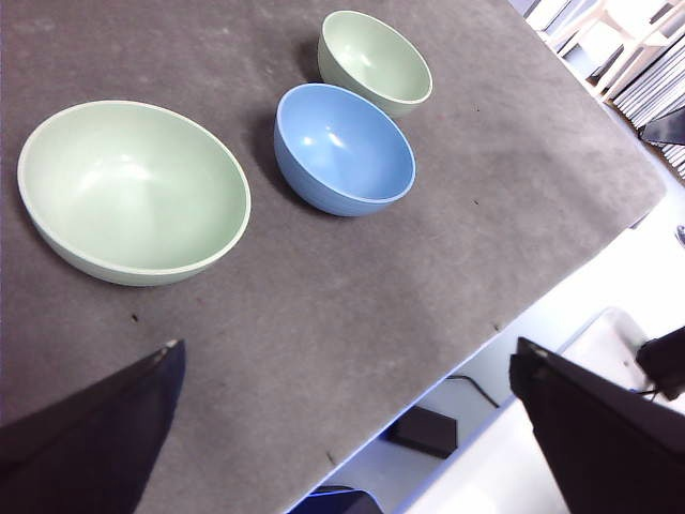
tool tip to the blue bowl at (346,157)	38.9 centimetres
